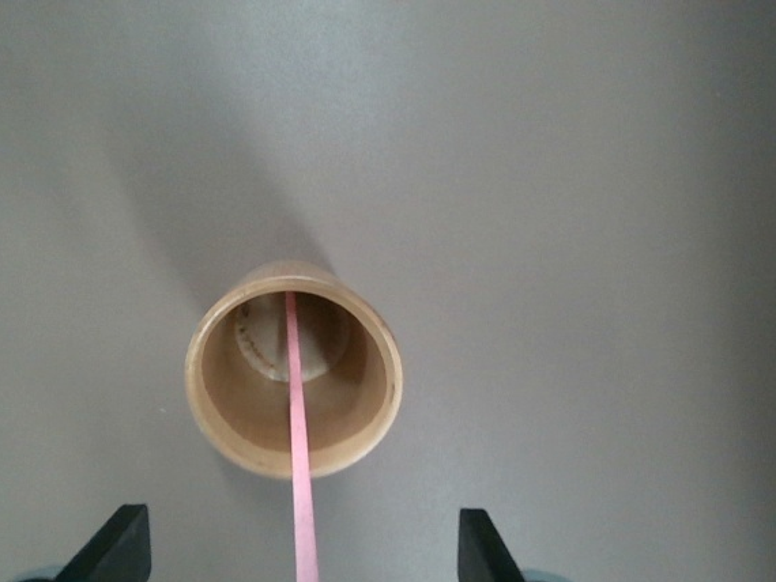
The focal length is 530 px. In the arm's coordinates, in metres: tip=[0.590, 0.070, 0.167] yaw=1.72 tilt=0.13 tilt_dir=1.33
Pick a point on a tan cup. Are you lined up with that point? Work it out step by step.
Tan cup: pixel (357, 411)
Going straight down, the gripper lands at: (305, 491)
Offset right in the picture ≈ 0.026 m
Offset up in the picture ≈ 0.012 m
Picture right, in the arm's axes = (cos(yaw), sin(yaw)) = (cos(1.72), sin(1.72)) = (-0.149, 0.989)
Picture up, in the arm's axes = (-sin(yaw), cos(yaw)) = (-0.989, -0.149)
Move = offset right * picture right + offset up * picture up = 0.026 * (-0.149, 0.989) + 0.012 * (-0.989, -0.149) = (-0.016, 0.024) m
Target = tip + move = (0.590, 0.070) + (-0.016, 0.024) = (0.574, 0.094) m
Distance to move = sqrt((-0.016)^2 + 0.024^2) = 0.029 m
Lined up (within 0.02 m)? 0.029 >= 0.02, so no
